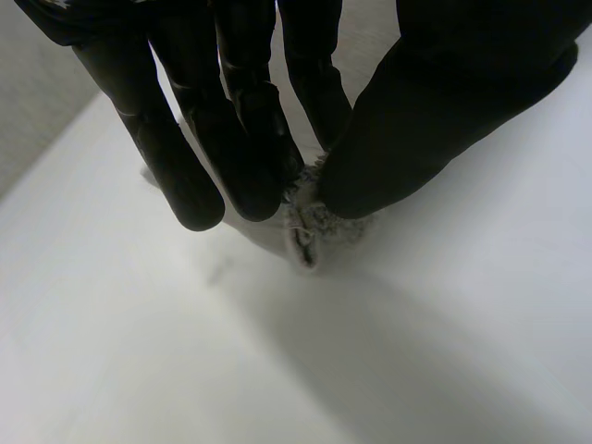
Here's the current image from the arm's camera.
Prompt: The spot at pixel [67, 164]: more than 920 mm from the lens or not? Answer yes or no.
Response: no

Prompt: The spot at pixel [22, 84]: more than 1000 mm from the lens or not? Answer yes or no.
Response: no

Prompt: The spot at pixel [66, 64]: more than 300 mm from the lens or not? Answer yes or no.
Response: yes

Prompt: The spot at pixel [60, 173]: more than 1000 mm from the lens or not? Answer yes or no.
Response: no

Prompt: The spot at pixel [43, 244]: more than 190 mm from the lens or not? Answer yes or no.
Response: yes

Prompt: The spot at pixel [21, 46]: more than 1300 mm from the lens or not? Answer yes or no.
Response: no

